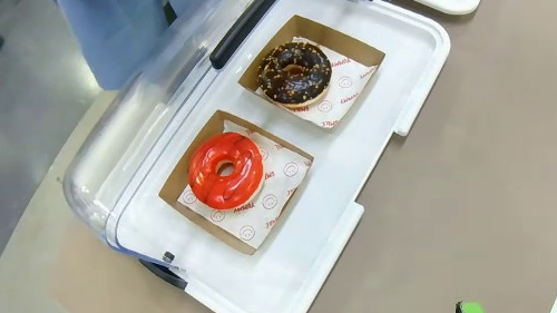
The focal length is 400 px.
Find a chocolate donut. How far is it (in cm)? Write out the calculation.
Position in the image: (294, 72)
Endpoints: (259, 75), (330, 75)
Size in pixels = 330 − 259 = 71 px
Physical size ≈ 9.0 cm
Distance from the camera = focal length × physical size / size in pixels = 400 × 9.0 / 71 = 50.7 cm
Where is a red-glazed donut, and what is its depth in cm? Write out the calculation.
Position in the image: (231, 192)
Endpoints: (189, 170), (263, 170)
Size in pixels = 263 − 189 = 74 px
Physical size ≈ 8.7 cm
Distance from the camera = focal length × physical size / size in pixels = 400 × 8.7 / 74 = 47.0 cm
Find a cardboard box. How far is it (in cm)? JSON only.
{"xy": [176, 182], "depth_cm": 46.5}
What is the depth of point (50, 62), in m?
1.803
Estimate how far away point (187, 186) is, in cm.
46.9
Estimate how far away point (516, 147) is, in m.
0.459
